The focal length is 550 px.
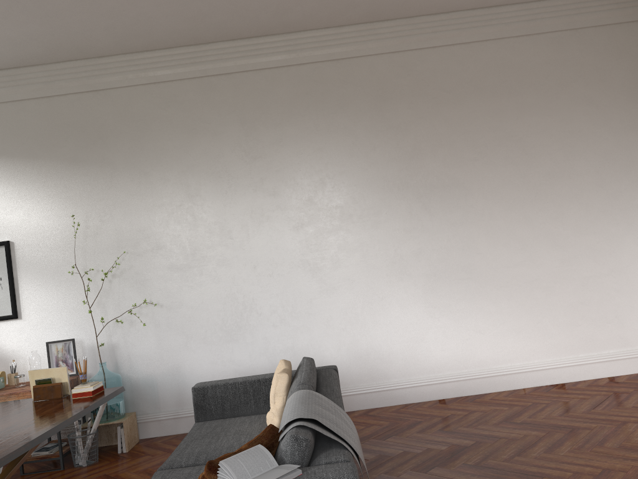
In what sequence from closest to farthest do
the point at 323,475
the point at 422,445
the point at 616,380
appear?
the point at 323,475 → the point at 422,445 → the point at 616,380

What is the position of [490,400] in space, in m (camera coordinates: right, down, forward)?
(1.67, 1.45, 5.39)

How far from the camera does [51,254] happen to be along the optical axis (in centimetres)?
576

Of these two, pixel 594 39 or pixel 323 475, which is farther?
pixel 594 39

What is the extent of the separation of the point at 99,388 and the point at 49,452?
1.24 metres

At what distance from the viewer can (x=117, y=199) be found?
228 inches

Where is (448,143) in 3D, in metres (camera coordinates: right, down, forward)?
(1.36, -1.14, 5.80)

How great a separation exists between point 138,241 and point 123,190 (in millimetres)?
551

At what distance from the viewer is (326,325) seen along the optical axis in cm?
574

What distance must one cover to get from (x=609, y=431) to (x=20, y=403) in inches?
177

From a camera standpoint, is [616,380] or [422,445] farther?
[616,380]

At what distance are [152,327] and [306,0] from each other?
3.57m

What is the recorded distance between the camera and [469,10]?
19.1 ft

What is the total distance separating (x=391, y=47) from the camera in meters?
5.82

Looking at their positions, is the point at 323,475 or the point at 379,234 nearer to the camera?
the point at 323,475

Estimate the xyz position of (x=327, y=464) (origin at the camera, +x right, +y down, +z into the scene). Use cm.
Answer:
(4, 92, 239)

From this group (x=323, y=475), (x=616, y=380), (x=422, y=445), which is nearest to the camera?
(x=323, y=475)

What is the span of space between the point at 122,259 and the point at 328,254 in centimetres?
214

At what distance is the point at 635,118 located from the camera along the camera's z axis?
581 centimetres

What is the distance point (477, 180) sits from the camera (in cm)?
579

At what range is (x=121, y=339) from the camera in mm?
5726

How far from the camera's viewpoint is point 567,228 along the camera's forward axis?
577 cm

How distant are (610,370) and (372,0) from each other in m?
4.45
